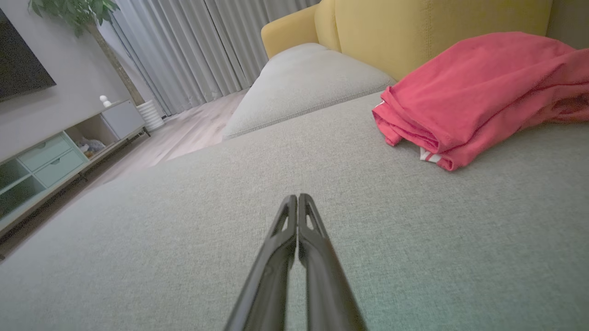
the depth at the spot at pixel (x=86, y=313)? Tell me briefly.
Roughly 0.21m from the viewpoint.
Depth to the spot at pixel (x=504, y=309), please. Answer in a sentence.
It's about 0.12m away.
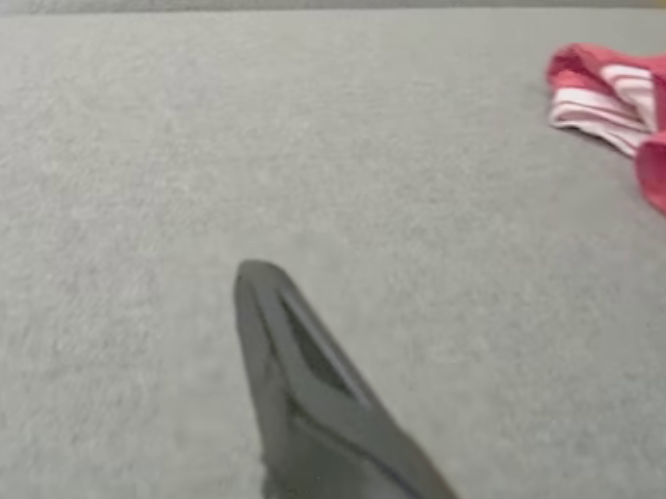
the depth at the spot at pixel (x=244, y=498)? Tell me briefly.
Roughly 0.17m from the viewpoint.
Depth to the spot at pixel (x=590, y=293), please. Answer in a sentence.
It's about 0.26m away.
